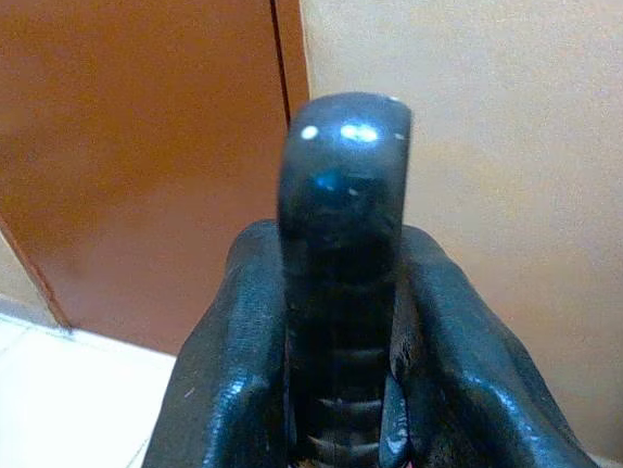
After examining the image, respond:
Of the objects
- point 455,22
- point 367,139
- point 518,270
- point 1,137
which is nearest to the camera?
point 367,139

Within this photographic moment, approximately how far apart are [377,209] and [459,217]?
1.734ft

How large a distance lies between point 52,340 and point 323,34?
1.145m

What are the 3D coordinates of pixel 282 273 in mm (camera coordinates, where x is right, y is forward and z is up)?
(-4, 65, -6)

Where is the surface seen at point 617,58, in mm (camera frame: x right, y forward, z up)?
(272, 397, 157)

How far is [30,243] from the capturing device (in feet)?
3.449

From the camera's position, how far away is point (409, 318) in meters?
0.071

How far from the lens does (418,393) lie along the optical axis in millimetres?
68

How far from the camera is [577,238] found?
0.516 meters

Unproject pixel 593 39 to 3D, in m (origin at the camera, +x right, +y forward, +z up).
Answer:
(0.250, 0.395, 0.173)

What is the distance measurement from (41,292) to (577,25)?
4.182 ft

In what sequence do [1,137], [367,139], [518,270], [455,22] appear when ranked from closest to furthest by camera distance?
[367,139] → [455,22] → [518,270] → [1,137]

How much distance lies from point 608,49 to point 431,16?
15.8 centimetres

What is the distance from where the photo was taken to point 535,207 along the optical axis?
512 millimetres

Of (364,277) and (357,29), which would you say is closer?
(364,277)

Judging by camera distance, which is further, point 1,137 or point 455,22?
point 1,137

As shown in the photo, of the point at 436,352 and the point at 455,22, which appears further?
the point at 455,22

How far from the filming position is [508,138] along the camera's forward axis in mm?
476

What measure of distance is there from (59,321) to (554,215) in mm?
1228

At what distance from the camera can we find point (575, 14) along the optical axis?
38.8 cm

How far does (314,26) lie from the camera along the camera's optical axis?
48.6 centimetres

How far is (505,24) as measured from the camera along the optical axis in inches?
16.19

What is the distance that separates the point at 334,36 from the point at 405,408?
47.7cm
